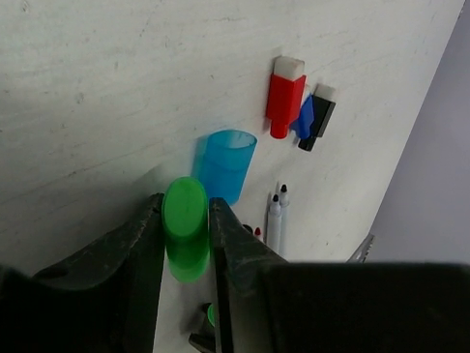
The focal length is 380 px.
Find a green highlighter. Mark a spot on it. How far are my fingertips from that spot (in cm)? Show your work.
Where the fingertips would meet: at (187, 205), depth: about 14.9 cm
Green highlighter: at (185, 201), depth: about 13.4 cm
Ahead = object depth - fingertip depth = 13.4 - 14.9 = -1.5 cm
Right of the fingertips: about 0.0 cm
Down from the fingertips: about -0.3 cm
Distance = sqrt(ahead^2 + right^2 + down^2) = sqrt((-1.5)^2 + 0.0^2 + (-0.3)^2) = 1.5 cm
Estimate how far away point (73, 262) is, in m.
0.08
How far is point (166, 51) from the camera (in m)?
0.12
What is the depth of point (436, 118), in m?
0.61
